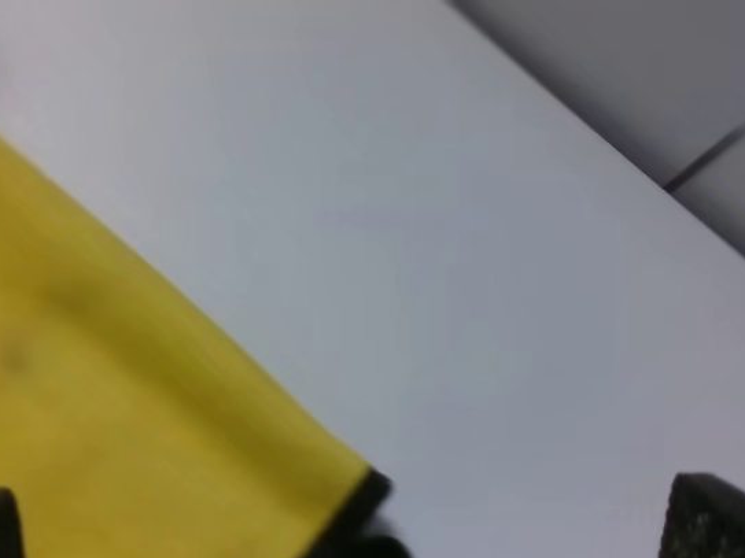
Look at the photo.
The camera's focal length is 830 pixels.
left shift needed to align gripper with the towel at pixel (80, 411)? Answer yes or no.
yes
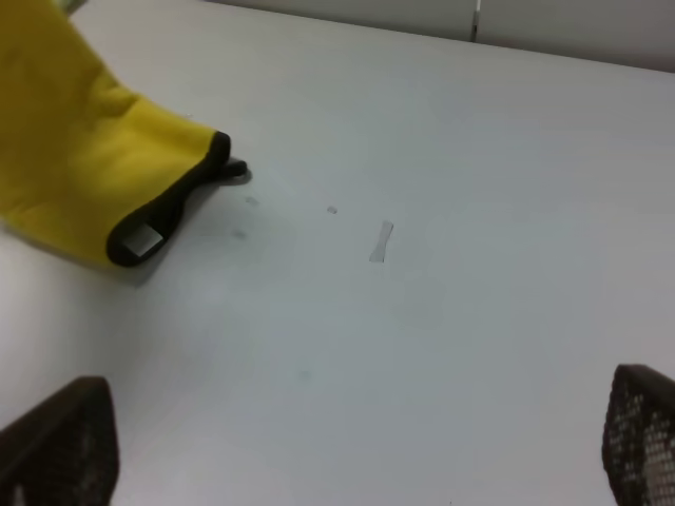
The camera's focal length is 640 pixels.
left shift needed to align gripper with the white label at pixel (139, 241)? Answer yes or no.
yes
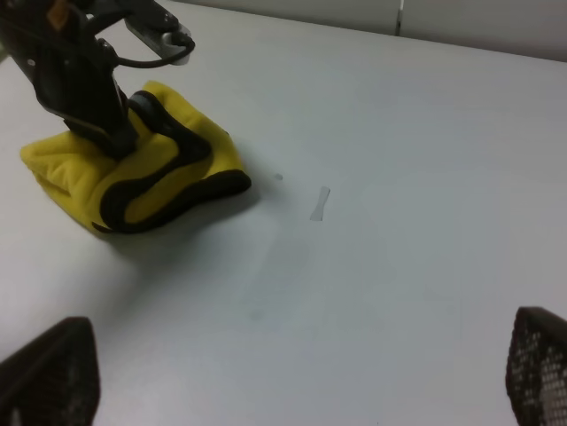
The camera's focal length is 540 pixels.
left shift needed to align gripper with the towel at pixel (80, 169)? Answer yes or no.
yes
